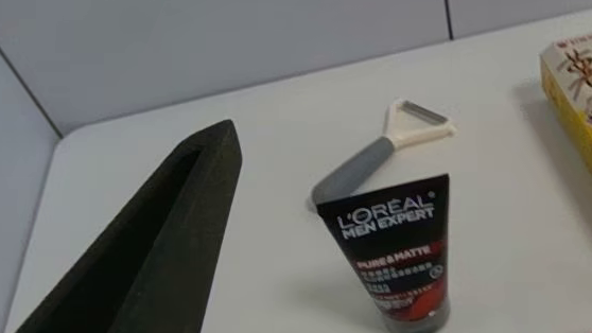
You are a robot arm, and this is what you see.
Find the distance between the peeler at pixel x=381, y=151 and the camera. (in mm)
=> 585 millimetres.
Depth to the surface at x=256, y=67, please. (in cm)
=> 69.9 centimetres.
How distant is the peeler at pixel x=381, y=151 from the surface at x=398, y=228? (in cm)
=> 19.5 centimetres.
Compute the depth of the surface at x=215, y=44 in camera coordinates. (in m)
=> 0.677 metres.
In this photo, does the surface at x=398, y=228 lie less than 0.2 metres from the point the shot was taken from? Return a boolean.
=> False
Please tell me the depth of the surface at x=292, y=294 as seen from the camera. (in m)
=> 0.517 metres.
